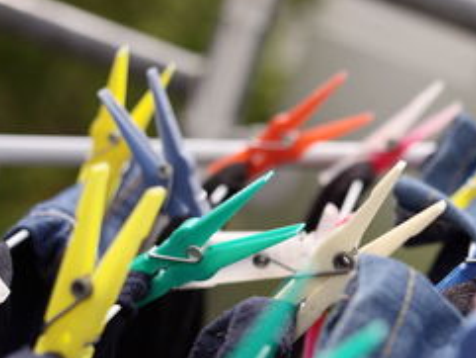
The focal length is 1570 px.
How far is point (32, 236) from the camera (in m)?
0.546
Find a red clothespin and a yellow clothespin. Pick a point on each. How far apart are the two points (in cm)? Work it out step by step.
Red clothespin: at (289, 133), depth ≈ 68.3 cm
Yellow clothespin: at (89, 275), depth ≈ 47.8 cm
Offset in the image plane ≈ 7.2 cm
Depth offset = 68.3 - 47.8 = 20.5 cm
Total distance = sqrt(offset in the image plane^2 + depth offset^2) = sqrt(7.2^2 + 20.5^2) = 21.7 cm
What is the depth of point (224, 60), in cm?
88.4
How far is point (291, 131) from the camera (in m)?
0.684
